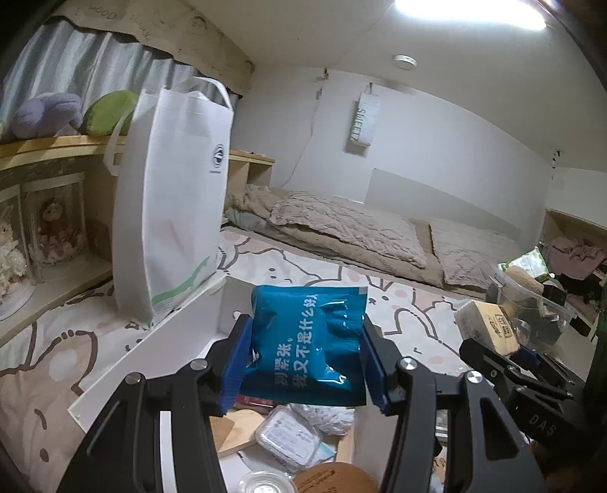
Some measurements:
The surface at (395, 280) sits 80.3 centimetres from the camera.
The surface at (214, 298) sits 33.1 centimetres from the camera.
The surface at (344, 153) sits 118.6 centimetres from the camera.
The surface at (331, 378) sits 9.0 centimetres from the camera.
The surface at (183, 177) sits 31.0 centimetres from the camera.
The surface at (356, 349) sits 9.9 centimetres from the camera.
